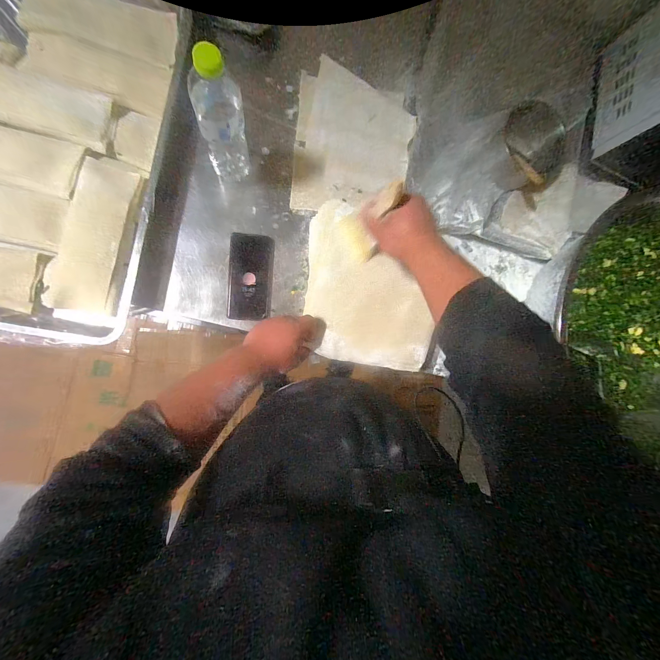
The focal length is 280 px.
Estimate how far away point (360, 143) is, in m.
0.558
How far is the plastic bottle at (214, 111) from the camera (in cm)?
43.2
